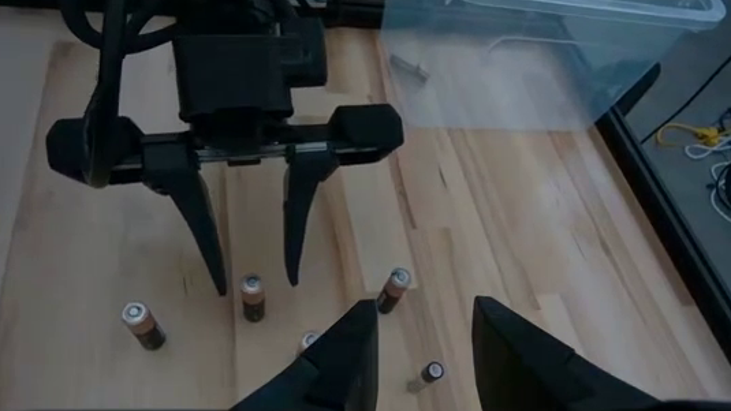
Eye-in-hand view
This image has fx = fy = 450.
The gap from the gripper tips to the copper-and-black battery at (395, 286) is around seventeen centimetres.
